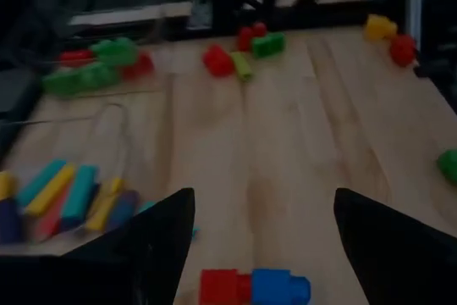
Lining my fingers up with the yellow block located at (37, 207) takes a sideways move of twenty-eight centimetres left.
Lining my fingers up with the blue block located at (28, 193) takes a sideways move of thirty centimetres left.
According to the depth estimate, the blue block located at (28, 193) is thirty-seven centimetres from the camera.
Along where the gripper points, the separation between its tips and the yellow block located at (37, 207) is twenty-one centimetres.
